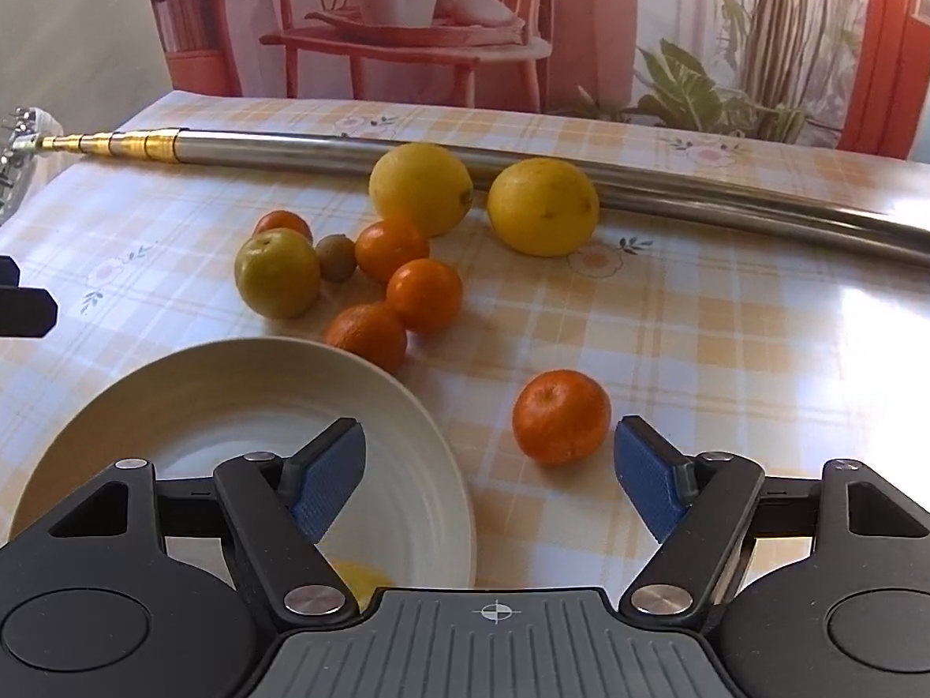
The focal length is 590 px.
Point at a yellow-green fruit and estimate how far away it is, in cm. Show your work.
Pixel: (540, 205)
Edge pixels: (487, 207), (599, 207)
Apparent size = 599 − 487 = 112 px
Real size ≈ 6.0 cm
Depth = focal length × real size / apparent size = 590 × 6.0 / 112 = 31.6 cm
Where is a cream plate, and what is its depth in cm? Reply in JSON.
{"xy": [203, 405], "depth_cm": 24.7}
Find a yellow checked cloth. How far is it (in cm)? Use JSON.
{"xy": [878, 384], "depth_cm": 24.8}
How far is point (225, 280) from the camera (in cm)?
33.0
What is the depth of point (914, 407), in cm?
23.4
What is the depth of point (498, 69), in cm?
76.7
